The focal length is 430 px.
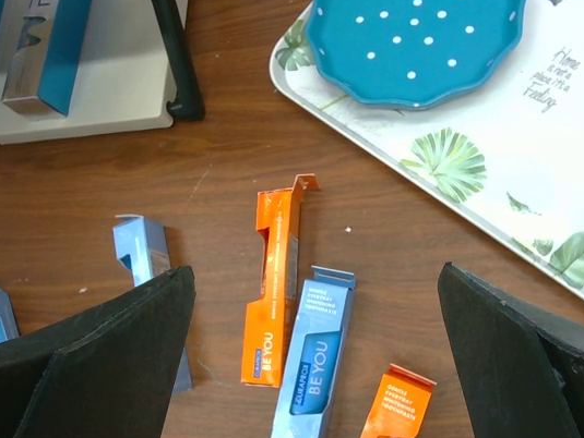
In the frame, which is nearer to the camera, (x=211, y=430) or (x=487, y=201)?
(x=487, y=201)

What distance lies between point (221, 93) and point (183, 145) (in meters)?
0.067

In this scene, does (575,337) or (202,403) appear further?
(202,403)

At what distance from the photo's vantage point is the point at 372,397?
1.111 feet

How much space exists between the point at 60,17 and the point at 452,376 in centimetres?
51.7

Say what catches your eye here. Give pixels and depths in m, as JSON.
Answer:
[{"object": "floral tray", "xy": [527, 196], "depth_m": 0.337}, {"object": "blue dotted plate", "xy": [418, 21], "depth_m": 0.393}]

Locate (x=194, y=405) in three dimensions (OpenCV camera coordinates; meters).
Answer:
(-0.085, 0.165, 0.380)

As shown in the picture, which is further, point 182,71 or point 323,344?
point 182,71

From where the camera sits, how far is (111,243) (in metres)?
0.447

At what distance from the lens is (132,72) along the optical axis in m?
0.462

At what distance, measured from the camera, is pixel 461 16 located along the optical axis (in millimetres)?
381

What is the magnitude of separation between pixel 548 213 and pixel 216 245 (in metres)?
0.290

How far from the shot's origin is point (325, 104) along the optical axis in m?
0.411

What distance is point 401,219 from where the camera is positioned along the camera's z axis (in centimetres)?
36.9

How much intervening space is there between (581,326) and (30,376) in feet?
0.339

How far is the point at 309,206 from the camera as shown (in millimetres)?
396

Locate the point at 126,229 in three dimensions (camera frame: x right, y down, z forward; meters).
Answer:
(-0.151, 0.010, 0.401)

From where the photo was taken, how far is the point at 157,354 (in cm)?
11.9
